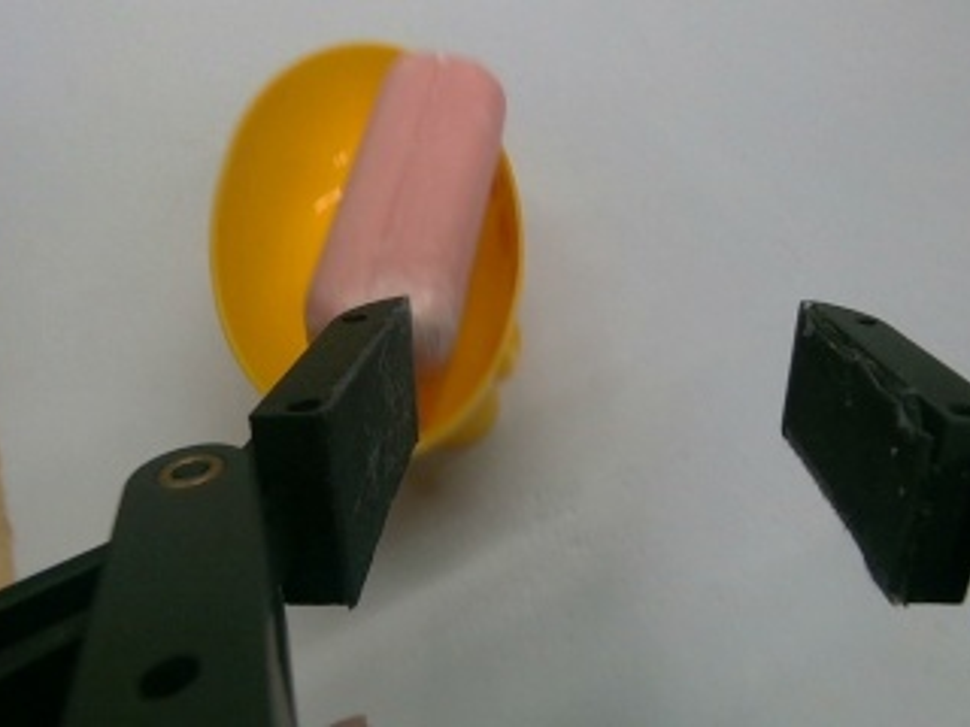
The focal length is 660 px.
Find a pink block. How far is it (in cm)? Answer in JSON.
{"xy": [413, 195], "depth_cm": 14.4}
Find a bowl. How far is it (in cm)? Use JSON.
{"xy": [259, 228], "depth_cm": 17.2}
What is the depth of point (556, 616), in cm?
16.6
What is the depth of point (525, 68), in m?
0.272
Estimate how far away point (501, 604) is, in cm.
16.6
